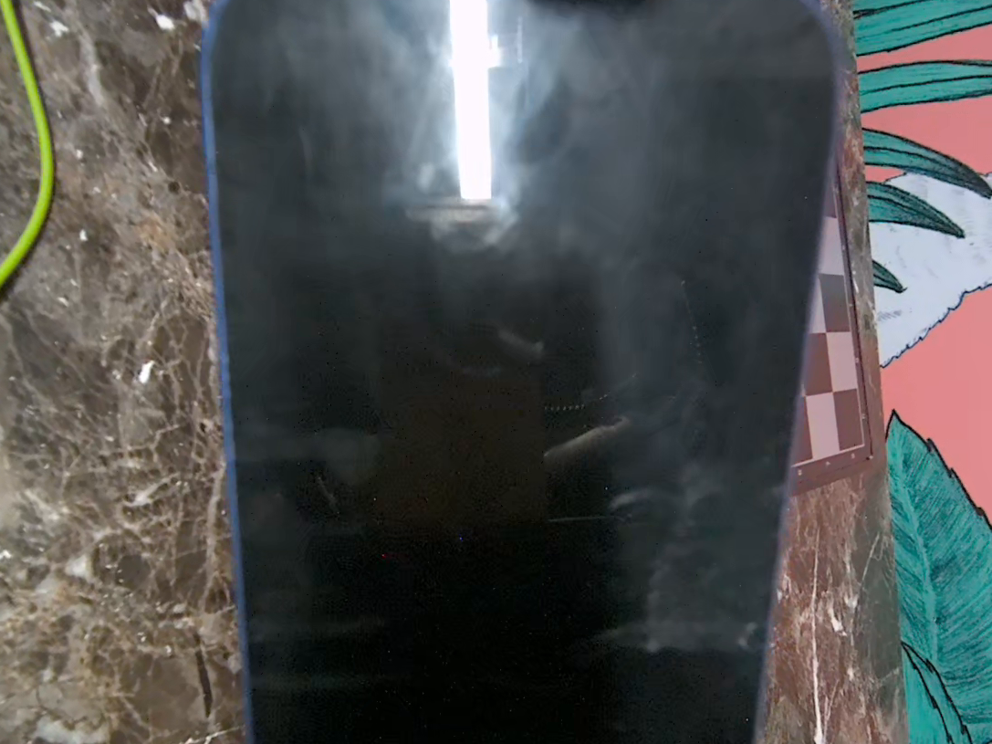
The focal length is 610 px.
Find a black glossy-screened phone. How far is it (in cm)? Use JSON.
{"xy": [522, 163], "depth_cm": 6.8}
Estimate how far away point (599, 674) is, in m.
0.08
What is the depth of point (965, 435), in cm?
45.8
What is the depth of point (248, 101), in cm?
6.5
